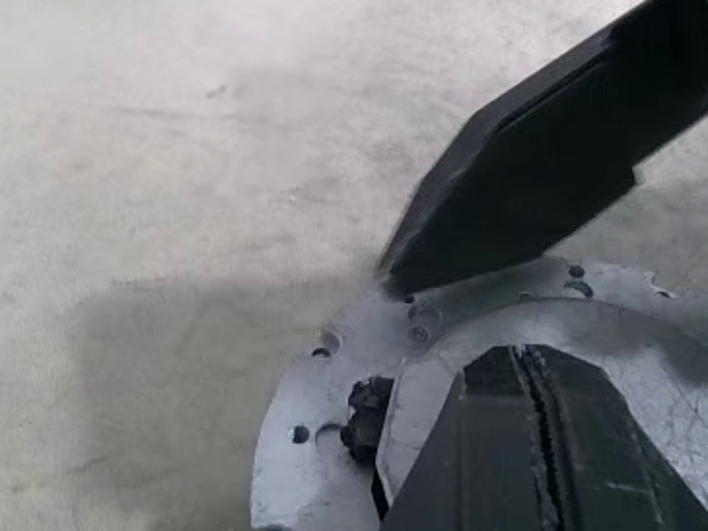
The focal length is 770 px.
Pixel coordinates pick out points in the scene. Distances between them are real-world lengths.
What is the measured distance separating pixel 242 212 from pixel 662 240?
0.363 feet

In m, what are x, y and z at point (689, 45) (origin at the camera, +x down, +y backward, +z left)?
(-0.036, -0.121, -0.055)

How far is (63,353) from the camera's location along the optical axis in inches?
6.56

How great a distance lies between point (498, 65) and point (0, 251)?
0.17 meters

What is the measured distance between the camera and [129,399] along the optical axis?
0.16 m

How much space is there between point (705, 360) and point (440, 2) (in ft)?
0.73

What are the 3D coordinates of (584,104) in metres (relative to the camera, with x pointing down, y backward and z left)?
(-0.026, -0.122, -0.038)

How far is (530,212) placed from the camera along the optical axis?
12.9 centimetres

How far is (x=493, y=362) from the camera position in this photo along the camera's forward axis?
9.2 centimetres

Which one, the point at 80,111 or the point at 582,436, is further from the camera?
the point at 80,111

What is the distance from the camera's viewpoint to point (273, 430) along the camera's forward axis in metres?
0.11

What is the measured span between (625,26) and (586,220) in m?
0.03

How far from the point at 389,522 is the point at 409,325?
0.205 feet

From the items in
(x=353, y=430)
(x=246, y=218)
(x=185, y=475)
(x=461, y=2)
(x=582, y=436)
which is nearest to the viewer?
(x=582, y=436)

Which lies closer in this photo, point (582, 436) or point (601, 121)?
point (582, 436)

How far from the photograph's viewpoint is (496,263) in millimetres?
130

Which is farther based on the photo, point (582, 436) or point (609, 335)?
point (609, 335)

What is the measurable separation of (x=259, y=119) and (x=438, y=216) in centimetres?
12.4

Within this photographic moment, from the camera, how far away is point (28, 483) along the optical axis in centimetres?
14.5

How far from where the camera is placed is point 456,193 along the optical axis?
12.4 centimetres

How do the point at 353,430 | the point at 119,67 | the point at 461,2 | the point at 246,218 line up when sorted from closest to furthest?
the point at 353,430 < the point at 246,218 < the point at 119,67 < the point at 461,2

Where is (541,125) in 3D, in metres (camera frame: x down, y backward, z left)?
(-0.023, -0.122, -0.031)

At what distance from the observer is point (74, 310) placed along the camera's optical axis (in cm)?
17.6
